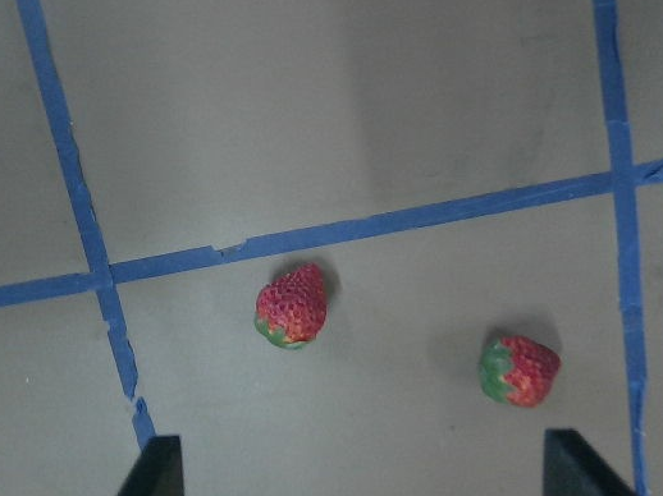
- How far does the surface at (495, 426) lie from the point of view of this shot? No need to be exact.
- 12 inches
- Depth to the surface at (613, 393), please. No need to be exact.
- 12 inches
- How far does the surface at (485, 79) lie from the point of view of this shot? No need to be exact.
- 10 inches
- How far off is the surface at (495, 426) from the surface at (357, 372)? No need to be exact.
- 3 inches
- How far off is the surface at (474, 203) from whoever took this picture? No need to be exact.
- 11 inches
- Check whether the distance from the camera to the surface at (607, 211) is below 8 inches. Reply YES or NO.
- NO
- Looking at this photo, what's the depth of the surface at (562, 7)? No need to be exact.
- 10 inches
